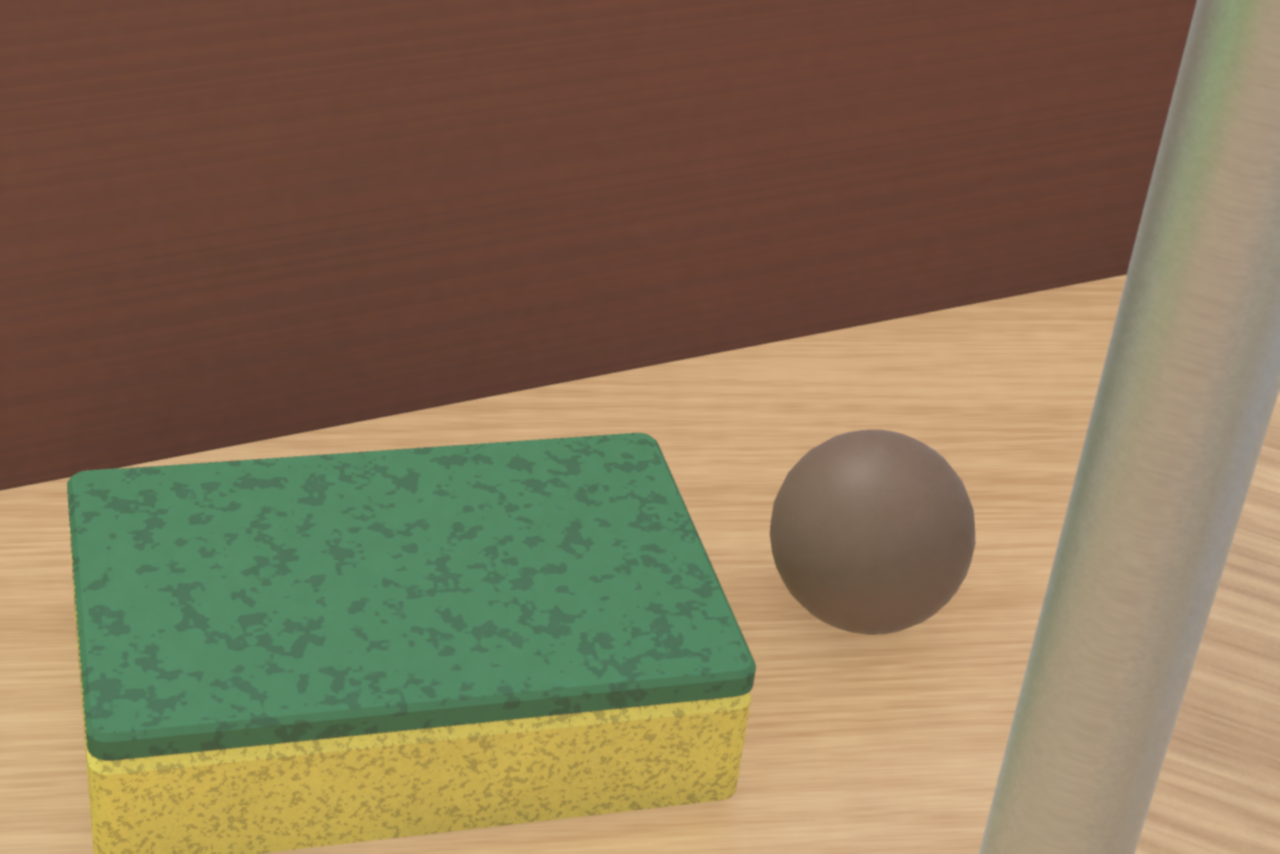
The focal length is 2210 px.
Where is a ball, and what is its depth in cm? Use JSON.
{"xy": [872, 532], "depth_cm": 41.1}
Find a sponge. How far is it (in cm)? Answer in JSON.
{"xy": [397, 645], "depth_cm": 37.2}
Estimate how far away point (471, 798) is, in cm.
37.5
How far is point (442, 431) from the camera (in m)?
0.479
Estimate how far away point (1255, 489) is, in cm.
48.0
